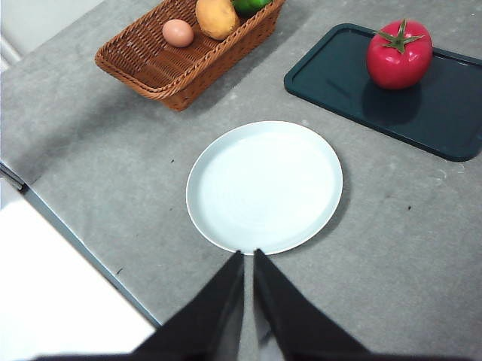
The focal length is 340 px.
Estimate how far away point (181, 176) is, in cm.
45.2
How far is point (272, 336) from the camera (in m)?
0.08
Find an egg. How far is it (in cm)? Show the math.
Position in the image: (178, 33)
Endpoints: (163, 33), (193, 33)
Size in pixels = 193 - 163 = 30 px
Real size ≈ 5.1 cm
Depth = focal length · real size / size in pixels = 340 · 5.1 / 30 = 57.8 cm
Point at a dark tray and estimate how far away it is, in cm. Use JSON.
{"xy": [434, 116], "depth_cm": 41.2}
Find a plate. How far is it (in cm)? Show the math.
Position in the image: (263, 188)
Endpoints: (186, 188), (341, 188)
Size in pixels = 341 - 186 = 155 px
Real size ≈ 18.4 cm
Depth = focal length · real size / size in pixels = 340 · 18.4 / 155 = 40.4 cm
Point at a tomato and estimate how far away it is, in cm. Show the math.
Position in the image: (399, 54)
Endpoints: (399, 20), (399, 88)
Size in pixels = 88 - 20 = 68 px
Real size ≈ 8.1 cm
Depth = focal length · real size / size in pixels = 340 · 8.1 / 68 = 40.5 cm
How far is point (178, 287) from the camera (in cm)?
36.8
